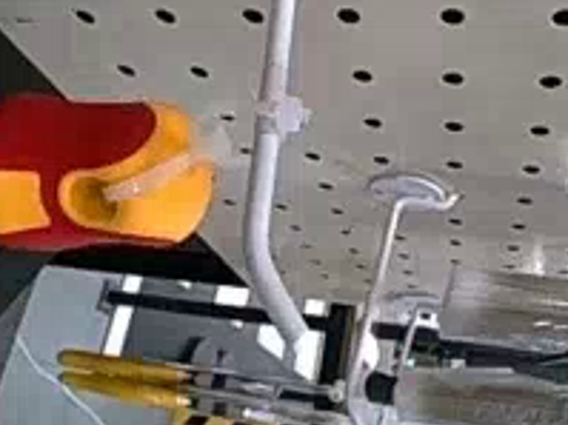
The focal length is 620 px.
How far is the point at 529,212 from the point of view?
26.8 cm

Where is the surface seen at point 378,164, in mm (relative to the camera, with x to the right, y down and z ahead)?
(39, -20, 254)

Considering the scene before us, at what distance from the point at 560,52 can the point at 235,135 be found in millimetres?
131

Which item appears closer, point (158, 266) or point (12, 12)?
point (12, 12)

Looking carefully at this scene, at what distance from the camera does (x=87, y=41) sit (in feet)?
0.697

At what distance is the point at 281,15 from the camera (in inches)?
4.00

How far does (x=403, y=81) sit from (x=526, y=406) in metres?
0.114

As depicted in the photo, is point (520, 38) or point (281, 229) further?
point (281, 229)

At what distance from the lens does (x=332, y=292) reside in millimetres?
458

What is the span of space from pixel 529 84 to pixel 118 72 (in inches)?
5.65

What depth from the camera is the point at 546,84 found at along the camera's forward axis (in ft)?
0.602

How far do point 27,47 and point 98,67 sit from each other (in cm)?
2.6

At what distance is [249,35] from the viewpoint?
7.49 inches

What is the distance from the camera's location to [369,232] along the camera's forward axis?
328 millimetres

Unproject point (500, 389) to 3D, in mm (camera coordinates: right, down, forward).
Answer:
(72, 59, 206)

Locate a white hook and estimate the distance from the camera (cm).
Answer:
(278, 106), 9.7 cm

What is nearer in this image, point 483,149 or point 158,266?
point 483,149

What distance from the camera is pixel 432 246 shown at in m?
0.331
